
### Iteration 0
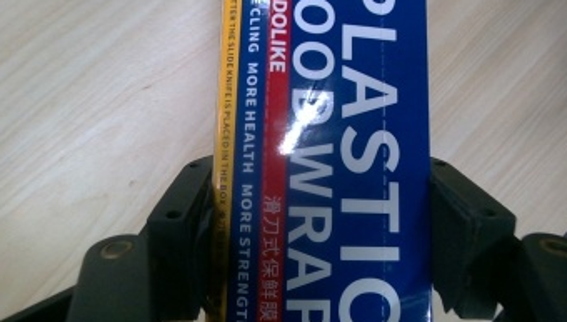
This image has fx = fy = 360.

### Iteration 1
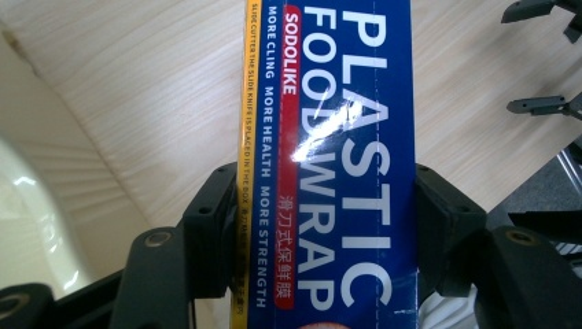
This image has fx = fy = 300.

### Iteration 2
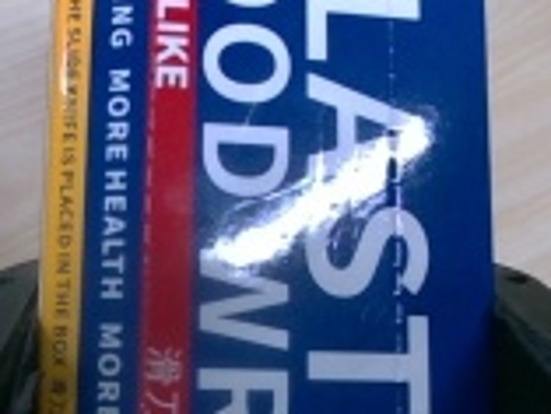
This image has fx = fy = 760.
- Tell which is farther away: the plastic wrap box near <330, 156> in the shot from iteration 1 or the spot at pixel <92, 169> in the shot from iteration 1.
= spot at pixel <92, 169> in the shot from iteration 1
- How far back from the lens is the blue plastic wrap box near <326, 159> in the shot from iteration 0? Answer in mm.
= 90
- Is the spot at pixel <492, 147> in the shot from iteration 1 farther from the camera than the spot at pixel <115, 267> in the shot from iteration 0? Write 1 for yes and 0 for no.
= 1
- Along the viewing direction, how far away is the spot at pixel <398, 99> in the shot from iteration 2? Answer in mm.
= 99
